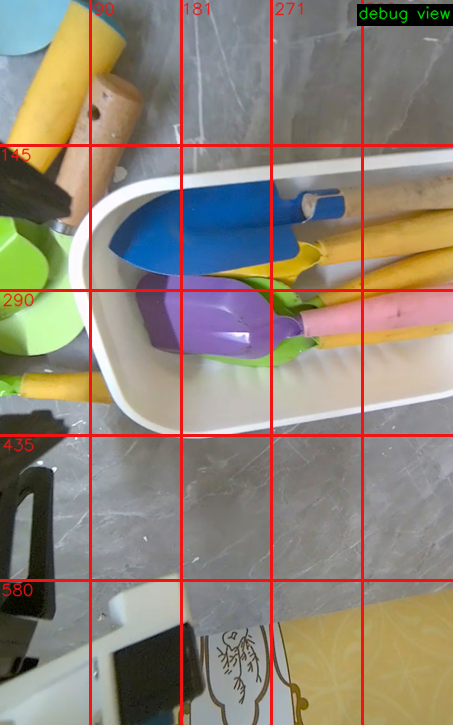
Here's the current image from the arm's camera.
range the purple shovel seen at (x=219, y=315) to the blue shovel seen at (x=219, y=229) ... 54 mm
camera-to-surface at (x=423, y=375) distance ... 271 mm
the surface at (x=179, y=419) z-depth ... 265 mm
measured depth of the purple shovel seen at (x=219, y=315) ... 241 mm
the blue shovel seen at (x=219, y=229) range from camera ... 209 mm
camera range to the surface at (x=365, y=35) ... 184 mm
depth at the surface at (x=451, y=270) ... 244 mm
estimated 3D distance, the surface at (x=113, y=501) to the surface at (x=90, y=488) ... 26 mm
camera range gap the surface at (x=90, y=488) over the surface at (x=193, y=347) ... 114 mm
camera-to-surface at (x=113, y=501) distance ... 398 mm
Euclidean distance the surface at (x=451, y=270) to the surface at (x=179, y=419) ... 197 mm
